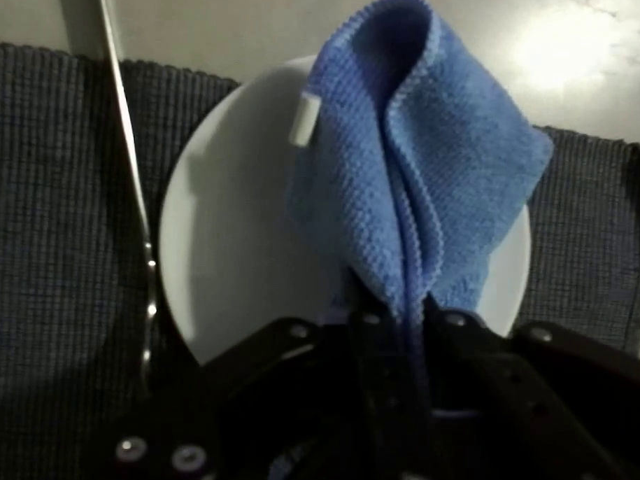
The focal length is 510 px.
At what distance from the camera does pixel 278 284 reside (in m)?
0.186

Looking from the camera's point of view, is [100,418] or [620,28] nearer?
[100,418]

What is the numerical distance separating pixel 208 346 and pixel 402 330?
7.9 centimetres

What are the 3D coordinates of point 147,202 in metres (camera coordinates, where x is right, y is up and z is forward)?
(-0.061, 0.013, 0.178)

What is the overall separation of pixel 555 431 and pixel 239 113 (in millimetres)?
137

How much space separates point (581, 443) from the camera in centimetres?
7.9

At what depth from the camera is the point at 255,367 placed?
0.104 m

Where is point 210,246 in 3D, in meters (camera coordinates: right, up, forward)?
(-0.039, -0.002, 0.179)

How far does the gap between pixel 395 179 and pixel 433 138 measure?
17 millimetres

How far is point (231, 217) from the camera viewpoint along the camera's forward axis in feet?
0.592

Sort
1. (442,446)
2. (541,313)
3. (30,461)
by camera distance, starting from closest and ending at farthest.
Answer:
1. (442,446)
2. (30,461)
3. (541,313)

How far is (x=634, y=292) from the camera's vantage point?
0.228m

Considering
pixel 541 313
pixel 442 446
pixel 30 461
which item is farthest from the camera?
pixel 541 313

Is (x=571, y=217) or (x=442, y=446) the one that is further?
(x=571, y=217)

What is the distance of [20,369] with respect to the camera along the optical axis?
0.572 ft

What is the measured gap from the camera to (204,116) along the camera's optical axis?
0.592 feet

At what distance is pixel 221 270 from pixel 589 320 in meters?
0.157

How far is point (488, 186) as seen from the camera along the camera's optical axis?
0.152 metres

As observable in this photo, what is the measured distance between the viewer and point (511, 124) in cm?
15.0

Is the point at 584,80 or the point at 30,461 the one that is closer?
the point at 30,461

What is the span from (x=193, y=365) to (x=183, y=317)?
0.069 ft

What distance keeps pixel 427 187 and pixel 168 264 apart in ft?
0.296

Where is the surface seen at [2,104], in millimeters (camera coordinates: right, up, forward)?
(-107, 46, 168)
